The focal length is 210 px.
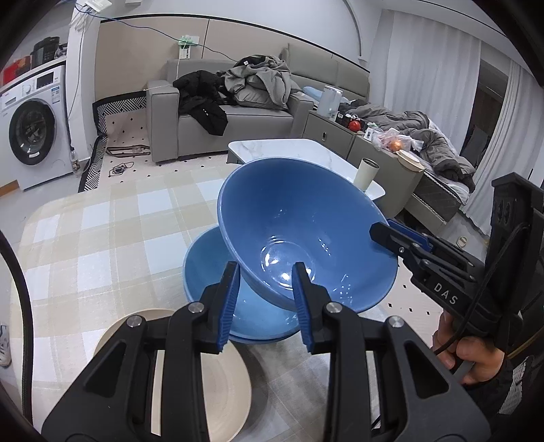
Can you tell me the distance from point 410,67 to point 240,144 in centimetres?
411.2

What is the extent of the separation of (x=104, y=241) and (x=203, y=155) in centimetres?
190.0

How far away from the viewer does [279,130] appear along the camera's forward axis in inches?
91.47

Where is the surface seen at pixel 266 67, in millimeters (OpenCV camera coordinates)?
(11, -1753, 2027)

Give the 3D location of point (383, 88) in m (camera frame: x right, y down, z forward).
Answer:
(2.429, -2.610, 3.196)

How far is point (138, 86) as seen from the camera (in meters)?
1.84

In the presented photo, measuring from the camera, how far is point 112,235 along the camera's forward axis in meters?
0.44

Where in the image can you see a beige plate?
(218, 391)

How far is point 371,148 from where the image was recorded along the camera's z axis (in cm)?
149.5

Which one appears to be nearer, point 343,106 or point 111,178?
point 111,178

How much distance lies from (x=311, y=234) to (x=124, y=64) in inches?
110.62

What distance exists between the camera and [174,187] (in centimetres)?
65.9

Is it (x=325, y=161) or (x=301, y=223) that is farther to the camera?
(x=325, y=161)

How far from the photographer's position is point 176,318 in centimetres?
6.6

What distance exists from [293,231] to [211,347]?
167 mm

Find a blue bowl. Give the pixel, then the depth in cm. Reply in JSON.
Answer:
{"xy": [292, 221], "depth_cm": 21.8}

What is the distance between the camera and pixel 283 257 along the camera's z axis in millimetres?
211

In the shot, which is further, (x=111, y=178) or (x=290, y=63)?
(x=290, y=63)

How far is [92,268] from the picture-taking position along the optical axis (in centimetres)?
35.4

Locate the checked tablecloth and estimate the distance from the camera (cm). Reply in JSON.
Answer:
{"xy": [102, 238], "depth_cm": 42.5}
